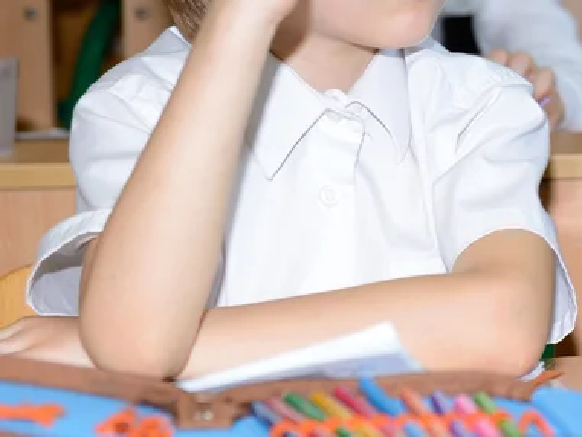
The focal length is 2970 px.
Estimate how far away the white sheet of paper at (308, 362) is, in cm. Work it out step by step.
Endpoints: (178, 385), (413, 357)
Physical size ≈ 10.8 cm
Size in pixels = sqrt((413 - 178)^2 + (385 - 357)^2) = 237 px
Distance = focal length * physical size / size in pixels = 2970 * 10.8 / 237 = 135.3 cm
